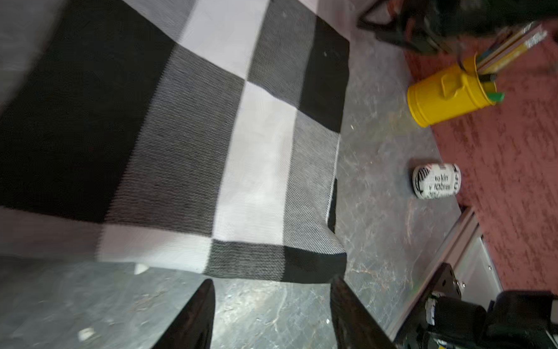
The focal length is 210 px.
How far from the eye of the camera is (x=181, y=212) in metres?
0.20

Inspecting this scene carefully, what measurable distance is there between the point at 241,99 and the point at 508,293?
40.8cm

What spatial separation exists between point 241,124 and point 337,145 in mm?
154

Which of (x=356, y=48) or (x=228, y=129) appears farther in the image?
(x=356, y=48)

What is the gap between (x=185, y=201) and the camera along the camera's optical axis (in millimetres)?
198

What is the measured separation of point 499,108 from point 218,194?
0.59 meters

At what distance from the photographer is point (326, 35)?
1.152 ft

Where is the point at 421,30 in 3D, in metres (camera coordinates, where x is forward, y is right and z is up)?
(0.235, 0.158, 0.150)

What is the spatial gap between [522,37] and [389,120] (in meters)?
0.22

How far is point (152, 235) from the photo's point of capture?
0.18 metres

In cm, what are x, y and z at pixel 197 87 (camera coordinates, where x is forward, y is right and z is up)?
(22.0, -8.7, 8.7)

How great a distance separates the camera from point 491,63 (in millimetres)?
369

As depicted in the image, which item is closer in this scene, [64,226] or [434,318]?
[64,226]

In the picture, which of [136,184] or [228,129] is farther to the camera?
[228,129]

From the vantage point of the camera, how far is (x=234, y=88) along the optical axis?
24.4 centimetres

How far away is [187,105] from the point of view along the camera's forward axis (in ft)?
0.70

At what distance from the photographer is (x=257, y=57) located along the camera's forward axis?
10.58 inches
